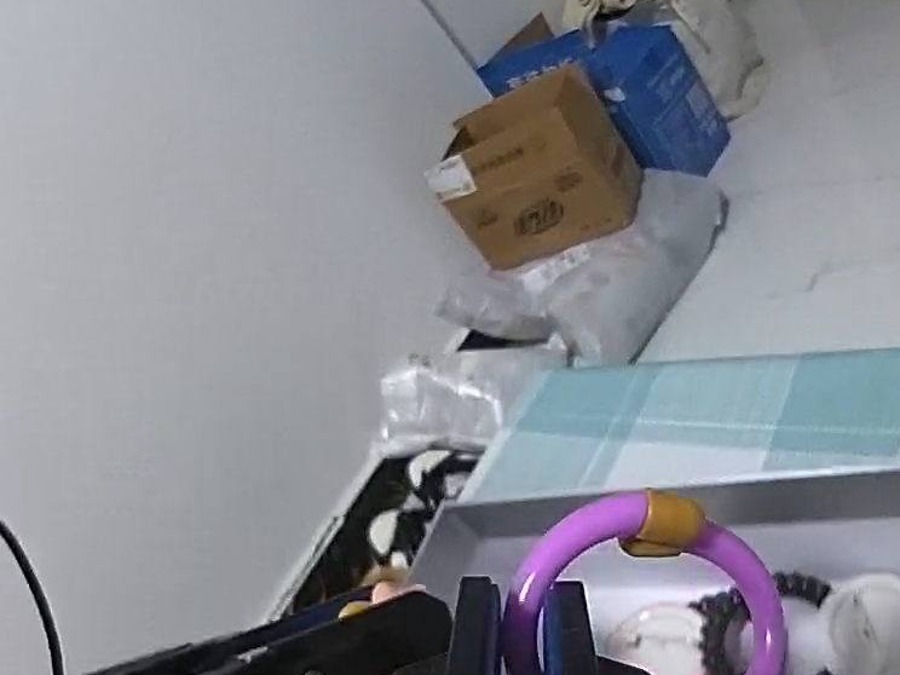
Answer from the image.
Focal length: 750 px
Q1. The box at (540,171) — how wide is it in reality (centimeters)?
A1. Approximately 28.8 centimeters

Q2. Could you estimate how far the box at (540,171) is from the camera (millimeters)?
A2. Approximately 1065 millimeters

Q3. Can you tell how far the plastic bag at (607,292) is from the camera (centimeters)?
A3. Approximately 105.3 centimeters

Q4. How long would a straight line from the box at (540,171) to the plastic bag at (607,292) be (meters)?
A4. Approximately 0.208 meters

